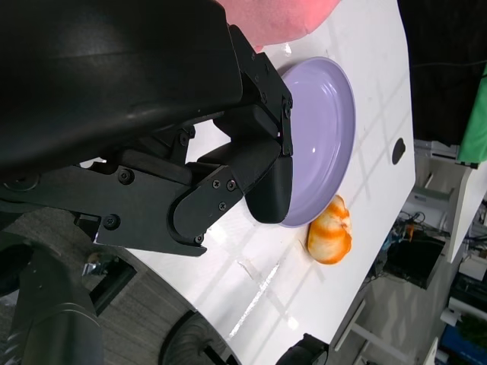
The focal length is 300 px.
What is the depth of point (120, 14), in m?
0.06
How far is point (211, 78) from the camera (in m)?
0.08
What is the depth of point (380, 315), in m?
3.34
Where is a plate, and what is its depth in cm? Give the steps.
Location: (323, 104)
Opposite edges: (318, 215), (319, 57)
Size in the image = sqrt((319 - 318)**2 + (215 - 57)**2) = 158 px
Real size ~ 20.3 cm
Distance = focal length * real size / size in the image = 300 * 20.3 / 158 = 38.5 cm
